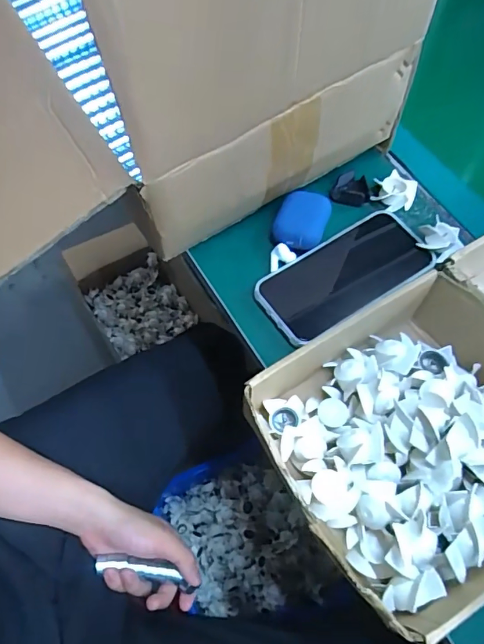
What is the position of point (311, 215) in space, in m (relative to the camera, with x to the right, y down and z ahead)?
(0.067, -0.102, 0.469)

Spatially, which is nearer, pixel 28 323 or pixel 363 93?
pixel 363 93

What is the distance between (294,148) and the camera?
1.394 feet

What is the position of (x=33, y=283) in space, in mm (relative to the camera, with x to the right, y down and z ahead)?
(-612, -108, 1316)

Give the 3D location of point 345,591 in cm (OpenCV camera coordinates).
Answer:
(19.1, 50.5, 80.6)

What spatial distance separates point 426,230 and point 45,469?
44.8 centimetres

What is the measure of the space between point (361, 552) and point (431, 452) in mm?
91

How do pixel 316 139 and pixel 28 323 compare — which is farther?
pixel 28 323

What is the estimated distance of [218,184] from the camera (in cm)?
40.5

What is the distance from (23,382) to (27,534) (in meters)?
1.018

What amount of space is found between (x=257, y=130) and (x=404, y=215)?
0.668ft

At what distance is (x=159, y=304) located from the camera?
1154mm

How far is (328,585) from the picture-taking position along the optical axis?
2.669 feet

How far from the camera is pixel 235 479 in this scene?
939mm

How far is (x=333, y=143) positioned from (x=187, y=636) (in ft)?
1.714

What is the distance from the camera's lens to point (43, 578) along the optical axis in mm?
415

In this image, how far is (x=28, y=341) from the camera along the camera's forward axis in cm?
134.8

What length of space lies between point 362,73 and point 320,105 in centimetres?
4.2

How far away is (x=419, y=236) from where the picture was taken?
473mm

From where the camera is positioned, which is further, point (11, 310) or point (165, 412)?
point (11, 310)

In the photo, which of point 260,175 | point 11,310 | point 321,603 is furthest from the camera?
point 11,310

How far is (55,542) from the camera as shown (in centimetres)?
44.2

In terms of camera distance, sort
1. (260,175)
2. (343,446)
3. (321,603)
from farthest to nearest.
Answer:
(321,603)
(260,175)
(343,446)
